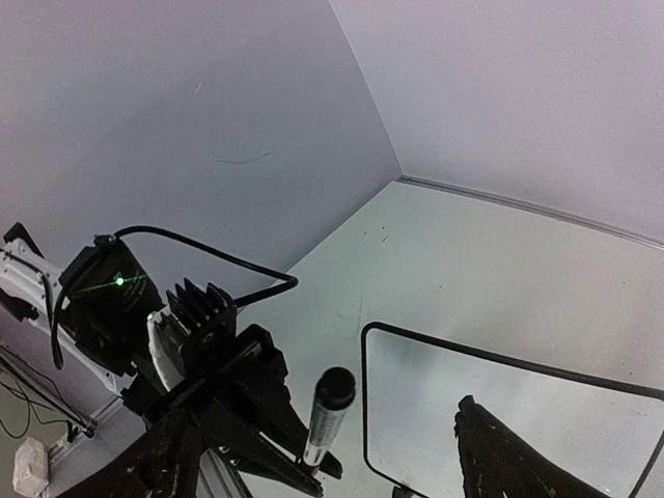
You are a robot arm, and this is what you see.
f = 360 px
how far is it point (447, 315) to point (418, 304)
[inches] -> I'd say 2.4 inches.
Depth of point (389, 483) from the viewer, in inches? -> 15.0 inches or so.
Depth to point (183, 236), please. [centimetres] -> Depth: 70.3 centimetres.
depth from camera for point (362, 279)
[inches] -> 27.7 inches.
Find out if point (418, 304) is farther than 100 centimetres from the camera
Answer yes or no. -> no
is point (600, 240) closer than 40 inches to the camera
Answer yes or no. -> yes
